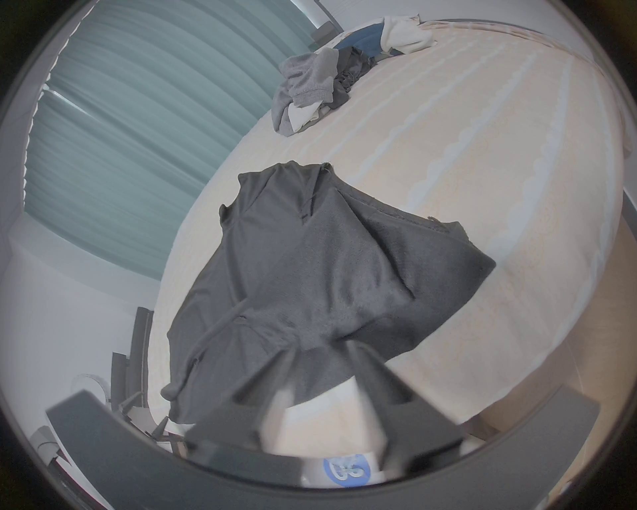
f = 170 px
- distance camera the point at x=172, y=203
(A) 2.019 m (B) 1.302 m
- B
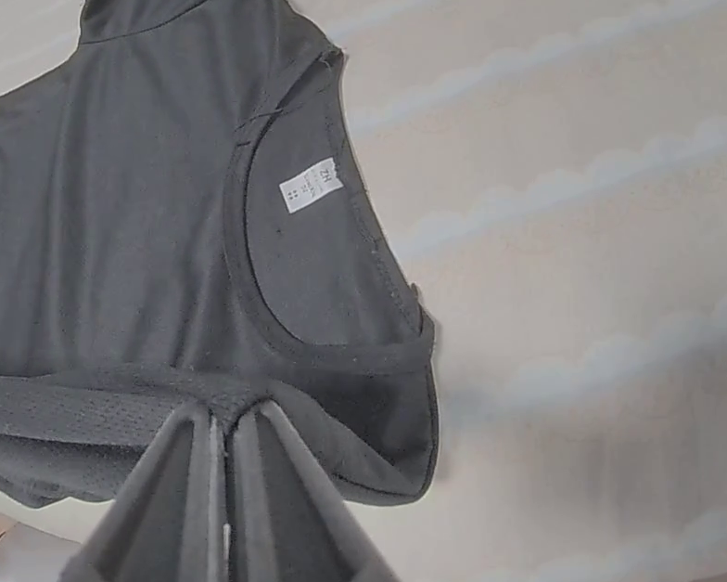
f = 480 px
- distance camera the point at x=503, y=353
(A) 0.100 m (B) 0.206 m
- B
